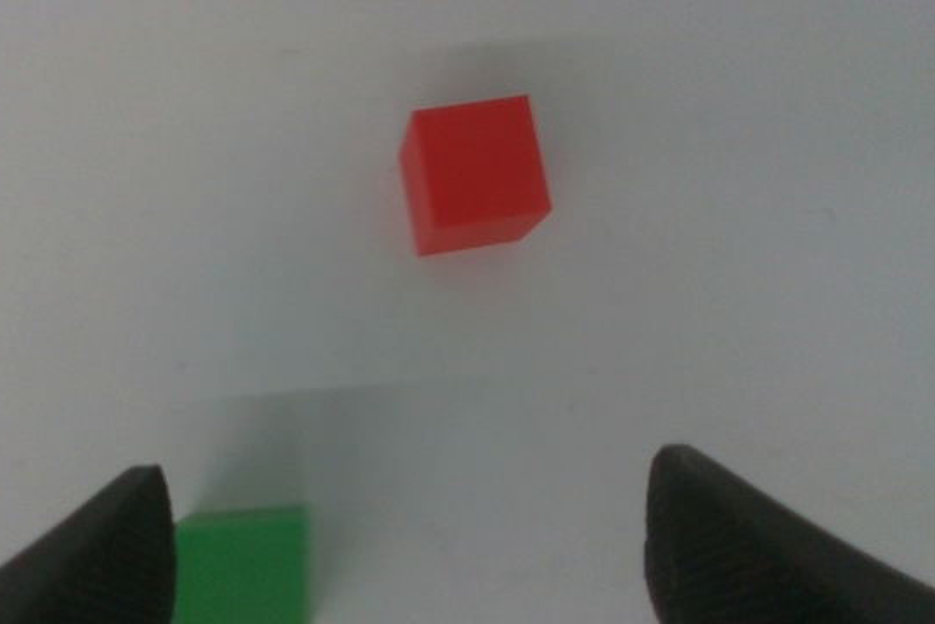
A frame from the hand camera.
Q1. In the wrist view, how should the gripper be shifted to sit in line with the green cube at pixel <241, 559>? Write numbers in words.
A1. six centimetres left, then eleven centimetres down

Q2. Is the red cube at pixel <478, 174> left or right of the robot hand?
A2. right

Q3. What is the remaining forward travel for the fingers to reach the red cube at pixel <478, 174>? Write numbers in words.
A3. twenty-one centimetres

